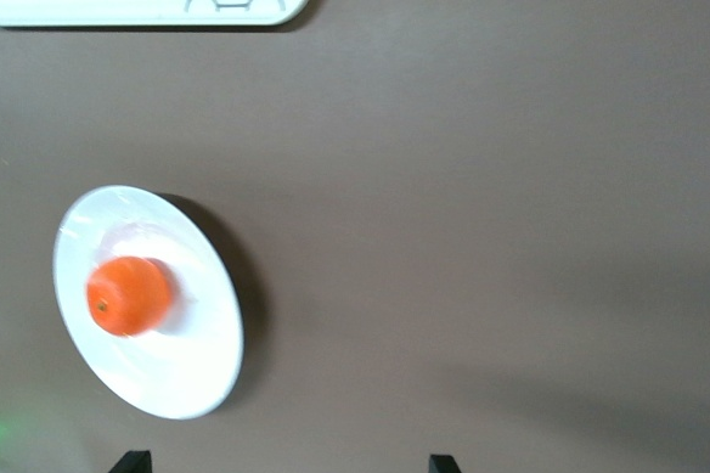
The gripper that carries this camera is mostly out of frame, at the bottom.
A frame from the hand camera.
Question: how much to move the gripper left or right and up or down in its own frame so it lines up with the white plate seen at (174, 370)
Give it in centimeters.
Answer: Move the gripper 13.8 centimeters left and 5.2 centimeters down.

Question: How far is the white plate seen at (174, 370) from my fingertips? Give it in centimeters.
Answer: About 33.8 centimeters straight-line.

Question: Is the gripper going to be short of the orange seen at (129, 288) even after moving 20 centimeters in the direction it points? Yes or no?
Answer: yes

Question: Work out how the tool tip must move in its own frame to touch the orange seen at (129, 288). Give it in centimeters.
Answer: In the tool frame, the offset from the fingertips to the orange seen at (129, 288) is 15.7 centimeters left, 3.6 centimeters up and 25.0 centimeters forward.

